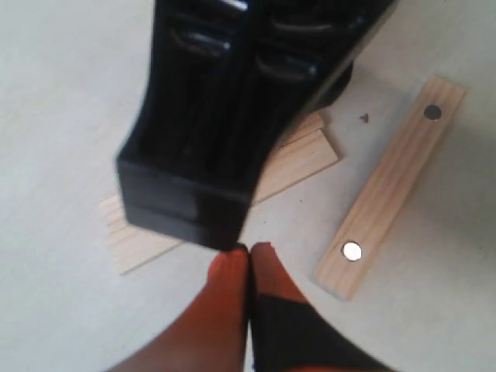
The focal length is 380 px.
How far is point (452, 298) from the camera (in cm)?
15.4
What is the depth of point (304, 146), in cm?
17.9
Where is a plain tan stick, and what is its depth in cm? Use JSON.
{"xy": [383, 197], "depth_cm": 16.7}
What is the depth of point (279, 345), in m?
0.067
